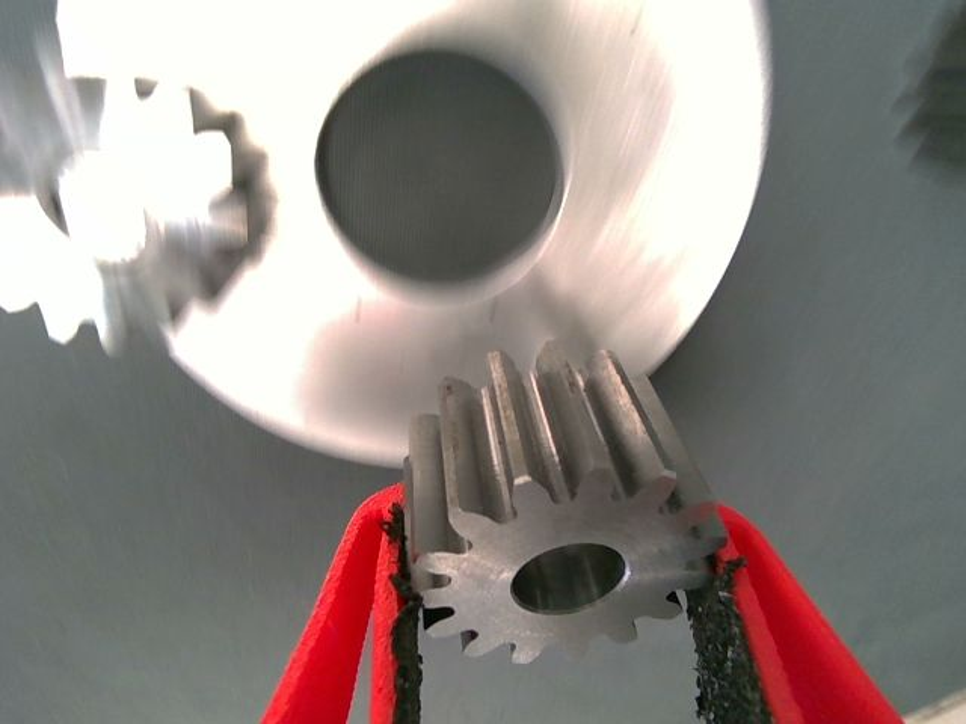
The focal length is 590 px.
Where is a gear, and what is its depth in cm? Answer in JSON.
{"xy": [562, 516], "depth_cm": 7.0}
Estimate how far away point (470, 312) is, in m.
0.13
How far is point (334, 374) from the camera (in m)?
0.13
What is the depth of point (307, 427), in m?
0.13
